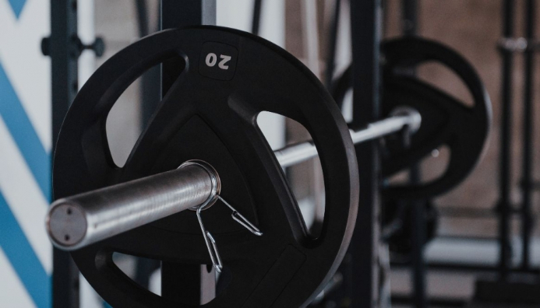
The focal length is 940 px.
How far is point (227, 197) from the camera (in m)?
1.771
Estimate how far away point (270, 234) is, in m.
1.764
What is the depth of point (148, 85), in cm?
356.1
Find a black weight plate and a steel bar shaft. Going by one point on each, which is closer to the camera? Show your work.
Black weight plate: pixel (432, 112), depth ~ 311.6 cm
Steel bar shaft: pixel (171, 190), depth ~ 160.2 cm
Depths: 160.2 < 311.6
Answer: steel bar shaft
